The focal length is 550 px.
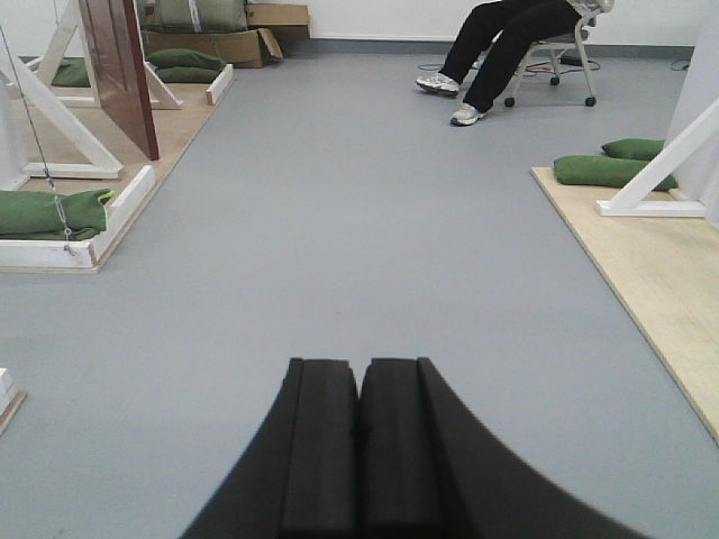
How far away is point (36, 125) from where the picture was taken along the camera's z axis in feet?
9.112

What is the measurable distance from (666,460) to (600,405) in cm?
17.2

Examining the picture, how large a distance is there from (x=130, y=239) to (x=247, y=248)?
401 millimetres

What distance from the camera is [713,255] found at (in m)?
1.859

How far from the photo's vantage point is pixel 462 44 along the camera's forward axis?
3.459 meters

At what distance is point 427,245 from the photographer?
1908mm

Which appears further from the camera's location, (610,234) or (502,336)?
(610,234)

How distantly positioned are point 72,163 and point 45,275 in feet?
2.896

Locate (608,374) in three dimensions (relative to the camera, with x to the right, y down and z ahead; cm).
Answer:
(61.7, 30.6, 138.6)

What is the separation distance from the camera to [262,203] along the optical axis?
2.155 m

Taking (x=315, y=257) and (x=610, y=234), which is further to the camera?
(x=610, y=234)

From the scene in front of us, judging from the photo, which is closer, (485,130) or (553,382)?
(553,382)

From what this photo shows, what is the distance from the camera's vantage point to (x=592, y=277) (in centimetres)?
175.9

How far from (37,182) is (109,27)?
2.481 ft

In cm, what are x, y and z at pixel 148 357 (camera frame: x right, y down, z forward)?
(-52.4, 26.6, 139.7)

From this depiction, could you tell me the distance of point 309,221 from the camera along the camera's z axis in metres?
2.039

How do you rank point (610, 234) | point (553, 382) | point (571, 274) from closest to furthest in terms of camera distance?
point (553, 382) → point (571, 274) → point (610, 234)

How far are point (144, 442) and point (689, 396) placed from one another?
1.236 metres

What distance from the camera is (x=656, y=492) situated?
110.5cm

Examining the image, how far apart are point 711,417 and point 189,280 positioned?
4.616 feet

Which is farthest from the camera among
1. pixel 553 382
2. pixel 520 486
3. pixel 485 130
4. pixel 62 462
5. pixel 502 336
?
pixel 485 130

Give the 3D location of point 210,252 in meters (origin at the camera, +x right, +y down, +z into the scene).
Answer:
(-0.488, 0.003, 1.839)

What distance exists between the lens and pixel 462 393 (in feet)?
4.155
